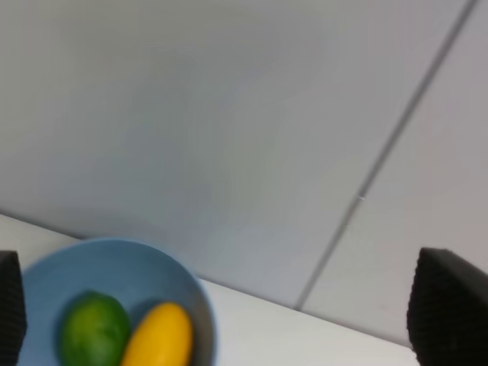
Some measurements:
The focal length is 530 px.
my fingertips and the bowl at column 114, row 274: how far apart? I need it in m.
0.408 m

